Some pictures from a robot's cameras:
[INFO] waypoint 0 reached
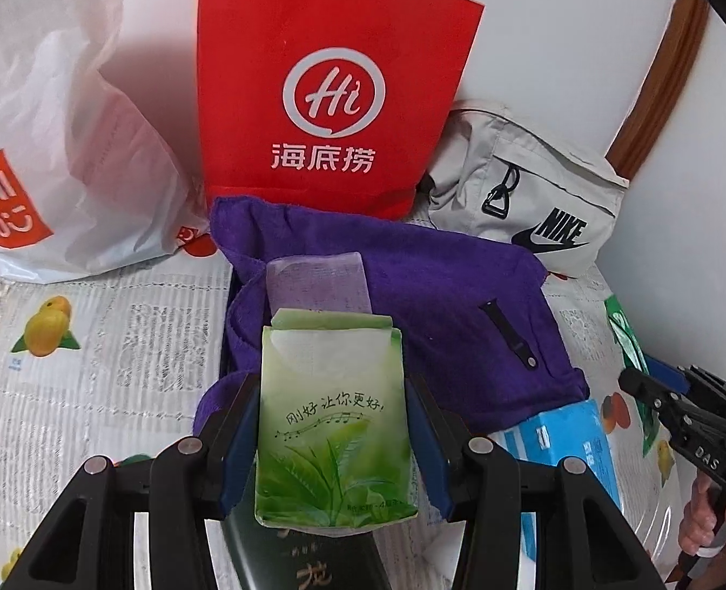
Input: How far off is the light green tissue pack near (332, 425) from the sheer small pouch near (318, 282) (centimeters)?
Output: About 20.2 cm, straight-line.
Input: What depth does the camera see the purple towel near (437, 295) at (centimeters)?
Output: About 34.2 cm.
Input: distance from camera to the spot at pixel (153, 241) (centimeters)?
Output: It's 25.5 cm away.
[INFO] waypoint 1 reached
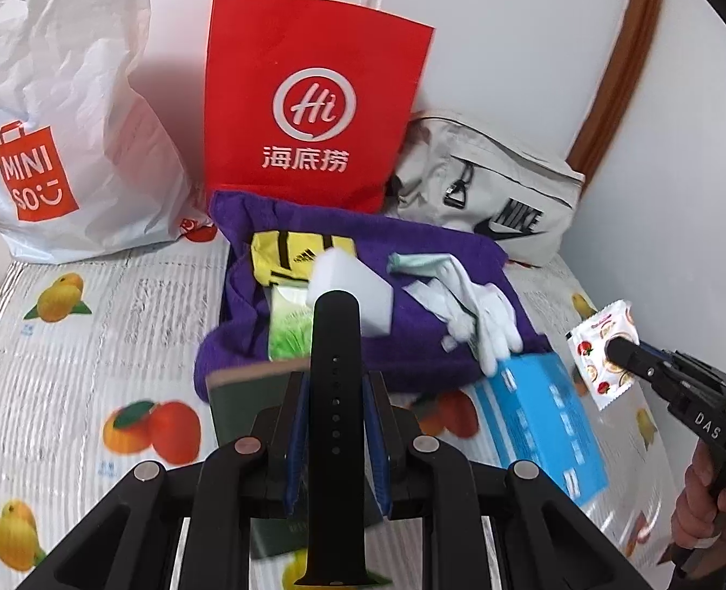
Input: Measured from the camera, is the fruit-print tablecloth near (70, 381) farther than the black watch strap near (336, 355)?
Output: Yes
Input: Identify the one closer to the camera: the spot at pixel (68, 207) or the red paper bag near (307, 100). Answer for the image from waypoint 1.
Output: The spot at pixel (68, 207) is nearer.
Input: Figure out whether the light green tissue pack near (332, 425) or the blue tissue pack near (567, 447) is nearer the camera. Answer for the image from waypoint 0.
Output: Looks like the light green tissue pack.
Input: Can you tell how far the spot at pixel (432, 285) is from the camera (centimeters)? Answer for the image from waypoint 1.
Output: Somewhere near 37.6 cm.
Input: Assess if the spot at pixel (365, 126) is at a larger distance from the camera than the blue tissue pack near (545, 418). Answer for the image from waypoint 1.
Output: Yes
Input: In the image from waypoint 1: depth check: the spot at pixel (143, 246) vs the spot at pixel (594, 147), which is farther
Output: The more distant is the spot at pixel (594, 147).
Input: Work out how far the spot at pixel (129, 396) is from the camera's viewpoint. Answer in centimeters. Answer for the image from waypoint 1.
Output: Roughly 21.0 cm.
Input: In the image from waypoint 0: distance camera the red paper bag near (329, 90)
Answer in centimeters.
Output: That's 23.4 cm.
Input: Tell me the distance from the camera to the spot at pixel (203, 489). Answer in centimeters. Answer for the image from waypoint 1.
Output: Roughly 5.8 cm.
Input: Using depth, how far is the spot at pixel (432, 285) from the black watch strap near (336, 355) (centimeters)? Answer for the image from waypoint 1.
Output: They're about 26.4 cm apart.
